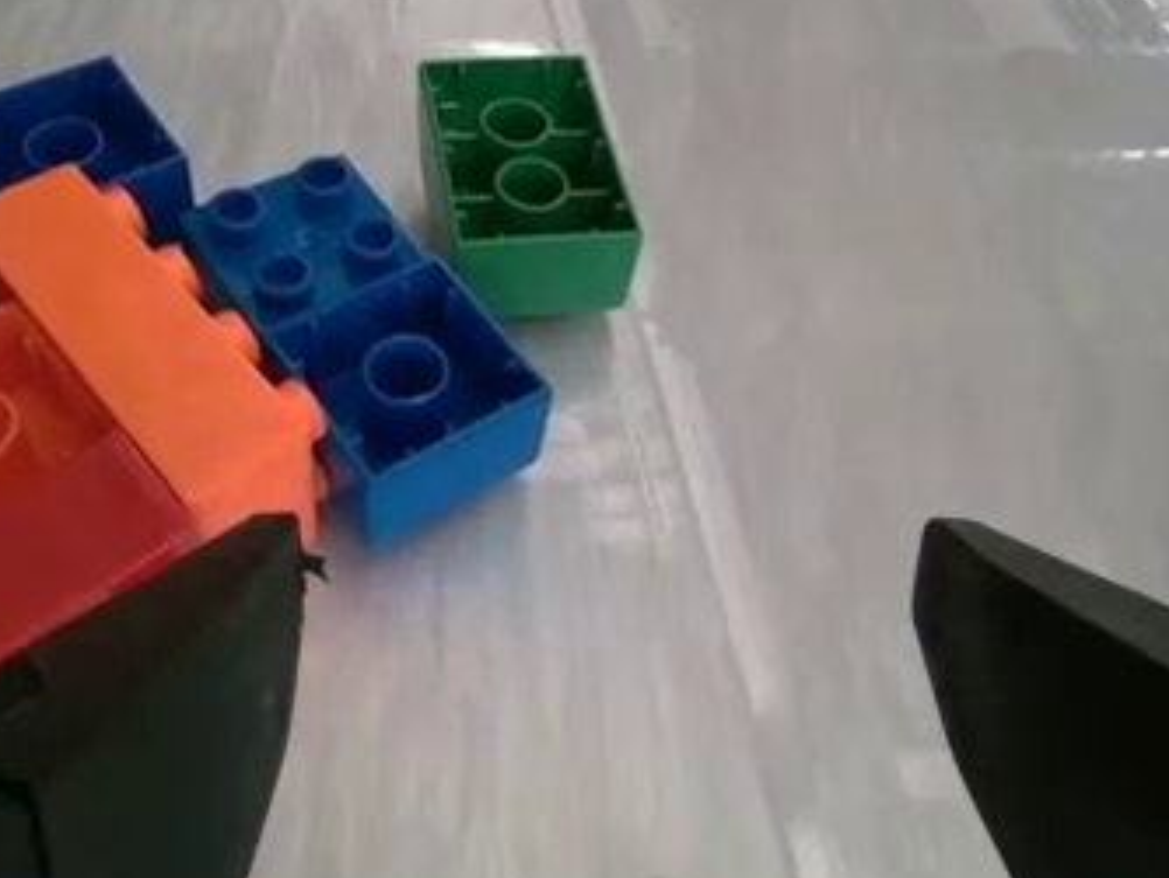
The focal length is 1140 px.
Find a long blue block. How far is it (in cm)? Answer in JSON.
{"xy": [71, 117], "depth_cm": 19.6}
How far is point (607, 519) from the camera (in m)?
0.181
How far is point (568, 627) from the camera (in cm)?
16.9
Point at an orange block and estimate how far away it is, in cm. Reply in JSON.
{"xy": [229, 432], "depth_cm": 14.9}
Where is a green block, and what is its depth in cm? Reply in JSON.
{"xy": [540, 239], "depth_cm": 18.7}
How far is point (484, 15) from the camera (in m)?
0.260
